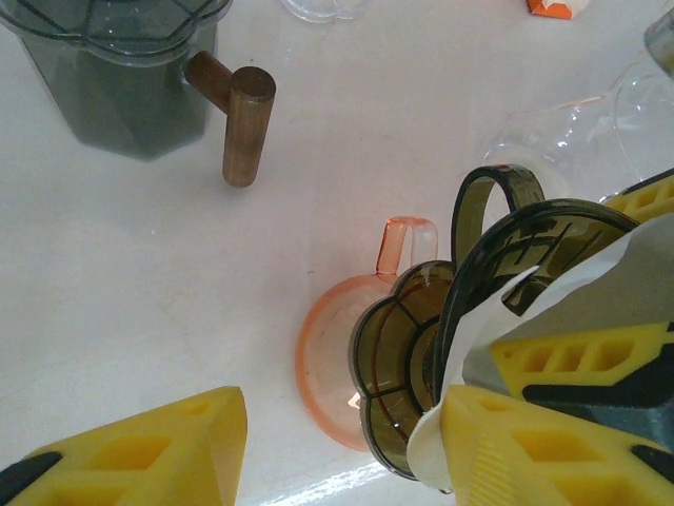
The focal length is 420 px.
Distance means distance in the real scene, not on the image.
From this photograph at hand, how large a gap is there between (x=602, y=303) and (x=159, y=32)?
0.181 meters

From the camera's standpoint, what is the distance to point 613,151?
0.386 meters

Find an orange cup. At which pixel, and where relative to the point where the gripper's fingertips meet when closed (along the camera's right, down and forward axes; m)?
(326, 364), offset (-0.008, 0.033, 0.157)

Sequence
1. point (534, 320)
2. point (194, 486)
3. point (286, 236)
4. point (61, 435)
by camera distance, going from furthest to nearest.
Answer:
point (286, 236) > point (61, 435) > point (534, 320) > point (194, 486)

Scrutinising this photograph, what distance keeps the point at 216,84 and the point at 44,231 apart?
0.125m

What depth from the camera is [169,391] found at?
8.73 inches

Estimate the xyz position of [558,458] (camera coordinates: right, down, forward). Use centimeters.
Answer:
(3.8, 3.6, 7.1)

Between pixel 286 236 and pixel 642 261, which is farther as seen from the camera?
pixel 286 236

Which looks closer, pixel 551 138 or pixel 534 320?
pixel 534 320

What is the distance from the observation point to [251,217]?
25.7 centimetres

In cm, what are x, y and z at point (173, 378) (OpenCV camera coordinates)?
(-8.9, 6.9, 22.4)

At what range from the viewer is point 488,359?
13.2cm

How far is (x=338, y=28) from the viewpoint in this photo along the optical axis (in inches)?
12.16

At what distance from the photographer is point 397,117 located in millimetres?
310

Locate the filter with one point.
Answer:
(495, 327)

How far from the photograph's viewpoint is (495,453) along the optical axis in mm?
64

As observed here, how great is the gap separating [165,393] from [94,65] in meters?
0.161

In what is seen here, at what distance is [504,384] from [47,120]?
0.263 m

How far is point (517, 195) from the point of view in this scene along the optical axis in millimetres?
125
